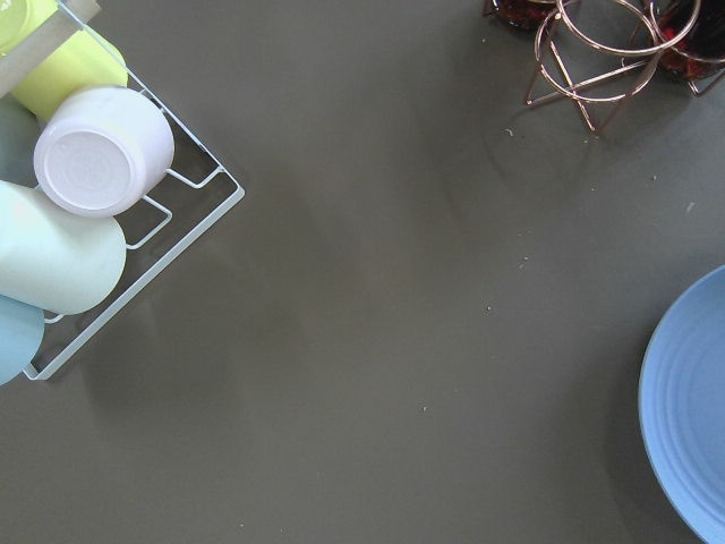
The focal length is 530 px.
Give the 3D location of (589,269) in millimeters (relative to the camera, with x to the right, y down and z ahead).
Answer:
(175, -5, 407)

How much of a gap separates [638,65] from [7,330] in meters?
0.499

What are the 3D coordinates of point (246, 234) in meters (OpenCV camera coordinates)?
(-0.097, -0.034, 0.437)

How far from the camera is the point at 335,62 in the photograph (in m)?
0.456

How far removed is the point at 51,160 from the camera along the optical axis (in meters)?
0.280

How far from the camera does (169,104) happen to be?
1.521ft

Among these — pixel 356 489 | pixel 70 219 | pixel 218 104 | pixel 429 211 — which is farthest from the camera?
pixel 218 104

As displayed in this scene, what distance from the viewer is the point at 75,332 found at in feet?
1.423

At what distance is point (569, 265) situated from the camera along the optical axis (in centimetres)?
40.8

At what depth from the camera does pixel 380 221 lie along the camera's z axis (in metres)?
0.428

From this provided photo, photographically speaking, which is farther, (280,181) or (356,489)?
(280,181)

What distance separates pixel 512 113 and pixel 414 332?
198 mm

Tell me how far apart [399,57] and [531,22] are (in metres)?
0.111

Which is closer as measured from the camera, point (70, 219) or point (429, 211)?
point (70, 219)

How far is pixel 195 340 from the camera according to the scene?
42.5 cm

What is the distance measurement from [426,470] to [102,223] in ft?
0.926

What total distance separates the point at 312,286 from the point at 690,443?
0.982 feet

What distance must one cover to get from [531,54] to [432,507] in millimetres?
370

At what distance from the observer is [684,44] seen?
384mm

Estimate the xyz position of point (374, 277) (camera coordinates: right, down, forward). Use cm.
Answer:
(0.9, 0.2, 42.1)

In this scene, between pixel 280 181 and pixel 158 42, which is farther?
pixel 158 42

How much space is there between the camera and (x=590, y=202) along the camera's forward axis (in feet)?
1.363

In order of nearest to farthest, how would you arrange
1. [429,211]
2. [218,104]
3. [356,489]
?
[356,489], [429,211], [218,104]
